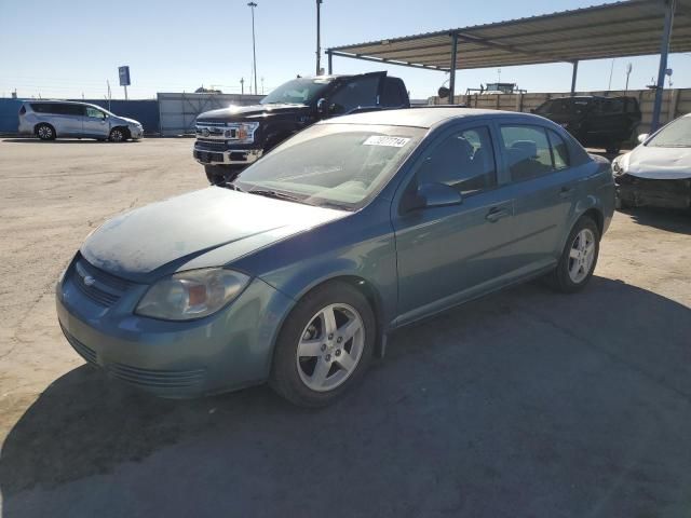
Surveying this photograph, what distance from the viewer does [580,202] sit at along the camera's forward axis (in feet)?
15.0

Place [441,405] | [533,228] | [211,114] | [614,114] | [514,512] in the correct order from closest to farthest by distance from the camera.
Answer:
1. [514,512]
2. [441,405]
3. [533,228]
4. [211,114]
5. [614,114]

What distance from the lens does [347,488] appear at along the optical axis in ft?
7.76

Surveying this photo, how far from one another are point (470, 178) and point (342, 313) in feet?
4.56

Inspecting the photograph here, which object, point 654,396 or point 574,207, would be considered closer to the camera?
point 654,396

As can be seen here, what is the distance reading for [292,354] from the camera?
2.75 metres

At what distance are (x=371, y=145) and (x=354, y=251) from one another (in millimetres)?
1000

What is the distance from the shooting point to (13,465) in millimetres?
2467

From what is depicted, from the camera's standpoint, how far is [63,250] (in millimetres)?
5836

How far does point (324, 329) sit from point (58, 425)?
1.46m

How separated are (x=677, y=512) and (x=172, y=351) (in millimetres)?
2282

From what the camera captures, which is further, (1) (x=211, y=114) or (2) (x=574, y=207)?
(1) (x=211, y=114)

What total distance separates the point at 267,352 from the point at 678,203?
675 cm

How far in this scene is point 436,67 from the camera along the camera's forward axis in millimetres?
23891

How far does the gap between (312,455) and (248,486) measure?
1.14 ft

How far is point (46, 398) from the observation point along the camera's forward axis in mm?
3014

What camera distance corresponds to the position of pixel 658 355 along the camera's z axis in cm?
365

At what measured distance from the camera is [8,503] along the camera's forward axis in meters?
2.24

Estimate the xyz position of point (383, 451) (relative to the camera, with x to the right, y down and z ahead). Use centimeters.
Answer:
(19, 94, 261)

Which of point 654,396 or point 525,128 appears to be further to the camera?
point 525,128

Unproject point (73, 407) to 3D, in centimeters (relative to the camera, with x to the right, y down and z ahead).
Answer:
(-149, 81, 294)

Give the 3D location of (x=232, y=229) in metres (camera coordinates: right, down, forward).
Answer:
(-0.61, -0.16, 2.89)

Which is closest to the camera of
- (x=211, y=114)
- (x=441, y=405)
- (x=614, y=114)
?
(x=441, y=405)
